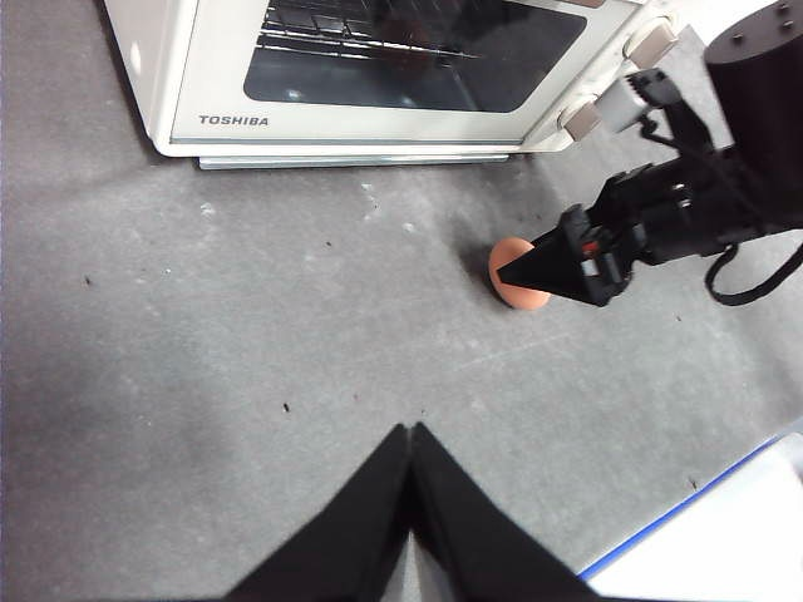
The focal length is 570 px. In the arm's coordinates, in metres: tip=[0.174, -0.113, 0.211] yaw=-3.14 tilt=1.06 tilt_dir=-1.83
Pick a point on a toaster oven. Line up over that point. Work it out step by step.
Toaster oven: at (244, 82)
Going straight down, the gripper lands at: (239, 598)
Gap right in the image: about -0.059 m
Gap up in the image: about 0.233 m
Image right, in the arm's axes = (cos(yaw), sin(yaw)) = (cos(-3.14), sin(-3.14)) = (-1.000, -0.002)
Image up, in the arm's axes = (-sin(yaw), cos(yaw)) = (0.002, -1.000)
Move = gap right * image right + gap up * image up = -0.059 * (-1.000, -0.002) + 0.233 * (0.002, -1.000) = (0.059, -0.233) m
New position = tip + move = (0.174, -0.113) + (0.059, -0.233) = (0.233, -0.346) m
Distance to move = sqrt(0.059^2 + (-0.233)^2) = 0.240 m
Lined up before moving (within 0.02 m)? 0.240 >= 0.02, so no
